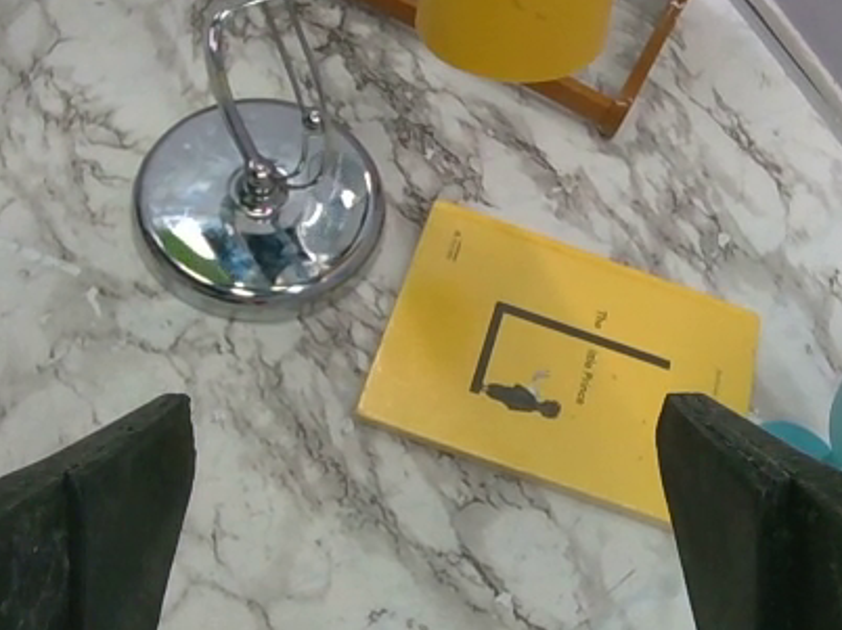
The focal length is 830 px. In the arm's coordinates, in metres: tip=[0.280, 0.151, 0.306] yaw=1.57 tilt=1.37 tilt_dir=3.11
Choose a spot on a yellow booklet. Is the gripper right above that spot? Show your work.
Yellow booklet: pixel (533, 354)
Going straight down, the gripper lands at: (326, 622)
Error right in the image ≈ 0.106 m
Error up in the image ≈ 0.144 m
Image right, in the arm's axes = (cos(yaw), sin(yaw)) = (cos(1.57), sin(1.57)) = (0.001, 1.000)
Image up, in the arm's axes = (-sin(yaw), cos(yaw)) = (-1.000, 0.001)
Move = error right × image right + error up × image up = 0.106 × (0.001, 1.000) + 0.144 × (-1.000, 0.001) = (-0.144, 0.106) m
Target = tip + move = (0.280, 0.151) + (-0.144, 0.106) = (0.136, 0.257) m
Distance to move = √((-0.144)² + 0.106²) = 0.179 m
Lined up (within 0.02 m)? 0.179 ≥ 0.02, so no
